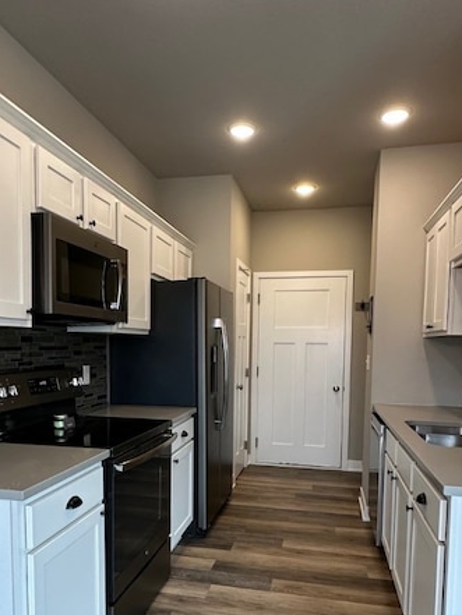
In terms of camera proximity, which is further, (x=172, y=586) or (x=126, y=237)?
(x=126, y=237)

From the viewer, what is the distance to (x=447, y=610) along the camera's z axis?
4.88ft

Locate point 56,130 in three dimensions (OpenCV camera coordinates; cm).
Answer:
(-98, -96, 290)

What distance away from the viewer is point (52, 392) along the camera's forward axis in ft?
8.46

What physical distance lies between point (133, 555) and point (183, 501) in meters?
0.91

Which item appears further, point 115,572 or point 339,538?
point 339,538

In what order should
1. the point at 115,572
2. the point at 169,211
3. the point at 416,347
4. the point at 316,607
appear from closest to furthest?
the point at 115,572 → the point at 316,607 → the point at 416,347 → the point at 169,211

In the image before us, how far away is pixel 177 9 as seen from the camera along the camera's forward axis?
2346mm

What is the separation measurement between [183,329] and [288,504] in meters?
1.86

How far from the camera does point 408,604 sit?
77.3 inches

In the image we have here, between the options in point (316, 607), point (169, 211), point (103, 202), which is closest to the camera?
point (316, 607)

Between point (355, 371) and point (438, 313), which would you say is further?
point (355, 371)

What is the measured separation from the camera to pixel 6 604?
4.42 feet

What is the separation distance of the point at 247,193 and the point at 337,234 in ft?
3.69

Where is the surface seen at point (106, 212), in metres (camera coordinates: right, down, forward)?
(-0.69, -0.49, 2.79)

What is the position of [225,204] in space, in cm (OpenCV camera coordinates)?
(-5, -86, 448)

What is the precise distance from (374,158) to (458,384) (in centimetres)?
188

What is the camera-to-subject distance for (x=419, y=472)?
6.44ft

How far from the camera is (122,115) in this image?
3.38 m

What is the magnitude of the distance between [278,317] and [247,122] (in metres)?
2.45

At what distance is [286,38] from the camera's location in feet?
8.39

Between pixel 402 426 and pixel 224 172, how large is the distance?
106 inches

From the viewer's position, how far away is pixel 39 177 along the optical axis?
2.16 m
